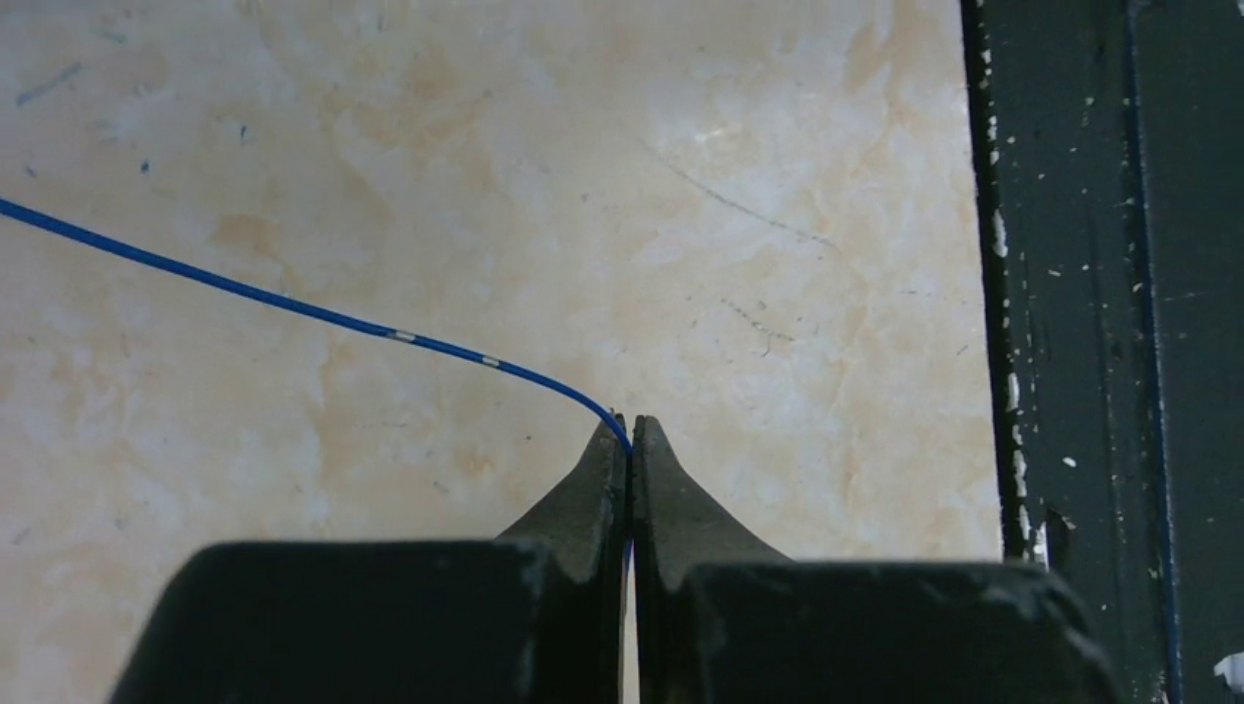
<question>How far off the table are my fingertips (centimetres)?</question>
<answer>8.9 cm</answer>
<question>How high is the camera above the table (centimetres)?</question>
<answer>23.6 cm</answer>
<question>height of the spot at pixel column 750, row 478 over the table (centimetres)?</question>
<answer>0.0 cm</answer>
